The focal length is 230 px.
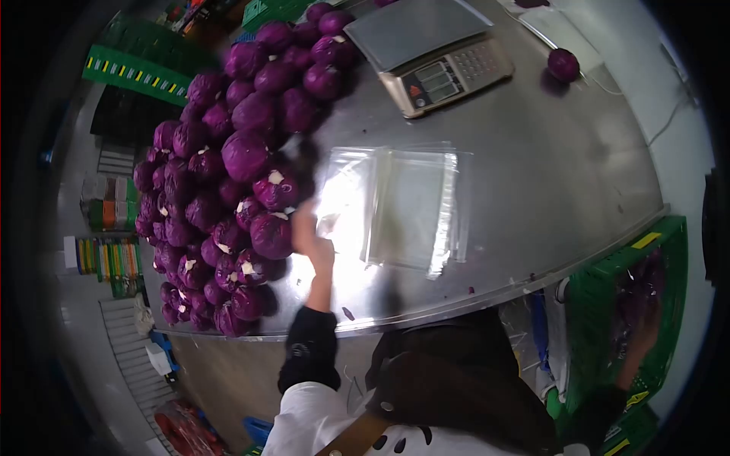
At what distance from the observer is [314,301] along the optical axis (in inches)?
15.25

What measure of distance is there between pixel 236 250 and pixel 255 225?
7.90 inches

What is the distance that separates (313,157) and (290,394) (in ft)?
2.068

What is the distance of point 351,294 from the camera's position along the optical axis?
0.586 meters

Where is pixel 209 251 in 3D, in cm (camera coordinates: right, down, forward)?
(-54.5, 8.3, 68.3)

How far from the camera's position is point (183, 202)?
59.4 centimetres

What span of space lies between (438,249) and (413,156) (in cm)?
21.9

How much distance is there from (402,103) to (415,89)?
0.162ft

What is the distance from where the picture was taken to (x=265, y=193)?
0.552 meters

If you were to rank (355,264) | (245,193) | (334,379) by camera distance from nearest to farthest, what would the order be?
(334,379)
(355,264)
(245,193)

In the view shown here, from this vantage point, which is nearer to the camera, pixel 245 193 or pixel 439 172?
pixel 439 172

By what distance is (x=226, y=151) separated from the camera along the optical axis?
0.460m

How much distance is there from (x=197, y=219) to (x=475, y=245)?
77.1 centimetres

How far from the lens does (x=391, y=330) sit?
0.507 m

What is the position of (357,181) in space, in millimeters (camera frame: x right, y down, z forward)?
(-20, -117, 577)

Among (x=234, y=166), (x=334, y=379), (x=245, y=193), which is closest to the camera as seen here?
(x=334, y=379)

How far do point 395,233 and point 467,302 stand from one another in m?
0.234

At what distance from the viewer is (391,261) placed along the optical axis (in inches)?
21.07

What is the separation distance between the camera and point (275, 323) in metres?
0.701

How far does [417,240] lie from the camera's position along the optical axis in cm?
51.3

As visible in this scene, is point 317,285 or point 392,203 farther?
point 392,203

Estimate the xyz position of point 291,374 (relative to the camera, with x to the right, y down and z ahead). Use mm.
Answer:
(-130, 258, 337)
